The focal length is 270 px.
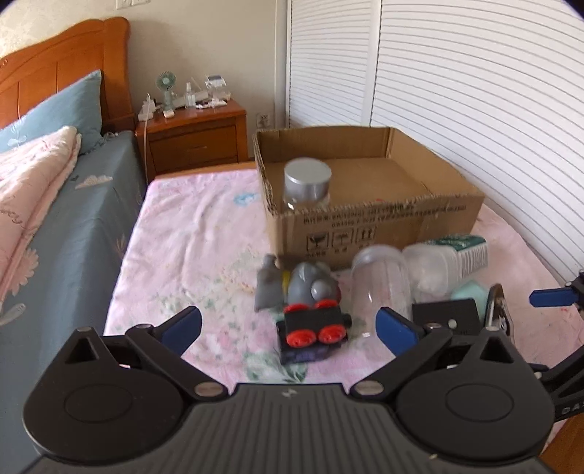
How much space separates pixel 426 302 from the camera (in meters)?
0.241

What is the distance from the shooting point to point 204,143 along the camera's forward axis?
1.061 m

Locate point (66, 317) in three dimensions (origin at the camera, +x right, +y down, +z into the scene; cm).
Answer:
(-34.6, 11.3, 30.6)

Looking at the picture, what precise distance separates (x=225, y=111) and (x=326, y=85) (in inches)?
17.39

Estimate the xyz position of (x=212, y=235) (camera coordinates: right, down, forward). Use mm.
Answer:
(-92, -11, 318)

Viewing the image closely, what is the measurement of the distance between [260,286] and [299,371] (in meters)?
0.076

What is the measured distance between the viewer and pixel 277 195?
35.5cm

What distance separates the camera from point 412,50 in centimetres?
52.6

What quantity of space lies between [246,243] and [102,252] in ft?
1.276

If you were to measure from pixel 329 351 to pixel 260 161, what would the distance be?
0.225m

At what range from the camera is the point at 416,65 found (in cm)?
54.1

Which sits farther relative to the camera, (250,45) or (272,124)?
(272,124)

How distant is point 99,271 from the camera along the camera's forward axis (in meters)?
0.440

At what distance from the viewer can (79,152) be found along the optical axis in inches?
30.71

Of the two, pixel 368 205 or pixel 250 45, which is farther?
pixel 250 45

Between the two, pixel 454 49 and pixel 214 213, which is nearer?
pixel 214 213

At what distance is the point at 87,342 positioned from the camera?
0.070 metres

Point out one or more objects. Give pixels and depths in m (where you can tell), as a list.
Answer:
- grey toy [307, 284]: 0.212 m
- wooden nightstand [193, 142]: 1.033 m
- silver-lidded jar [307, 184]: 0.211 m
- clear jar [380, 288]
- cardboard box [383, 226]: 0.249 m
